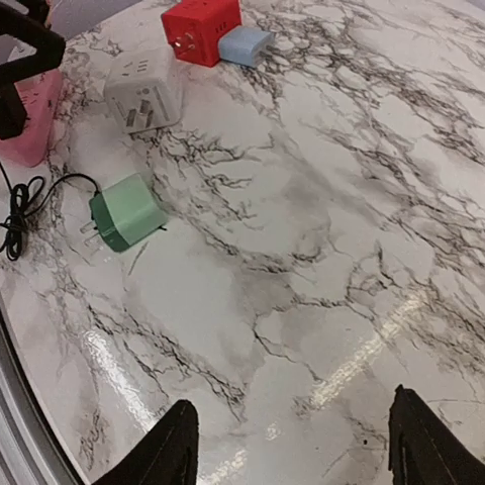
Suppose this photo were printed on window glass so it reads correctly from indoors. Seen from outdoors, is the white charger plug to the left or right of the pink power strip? Left.
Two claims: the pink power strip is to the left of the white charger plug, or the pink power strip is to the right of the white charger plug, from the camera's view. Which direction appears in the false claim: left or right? Right.
